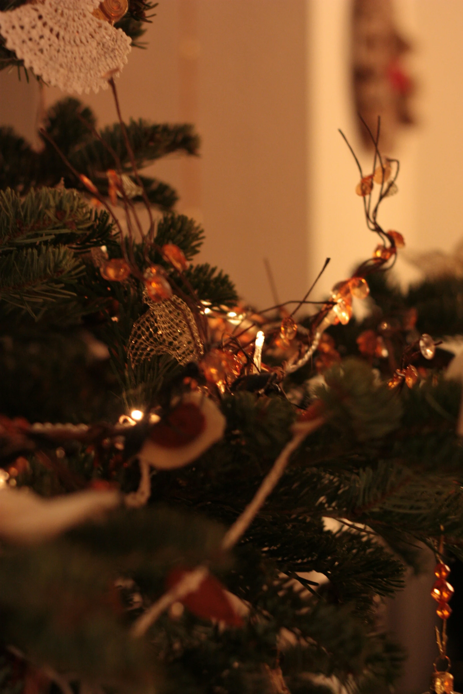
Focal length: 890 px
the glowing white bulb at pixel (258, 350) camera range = 62cm
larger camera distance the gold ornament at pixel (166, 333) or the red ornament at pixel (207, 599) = The gold ornament
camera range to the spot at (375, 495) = 52cm
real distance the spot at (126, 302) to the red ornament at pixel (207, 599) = 27cm
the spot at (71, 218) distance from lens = 61cm
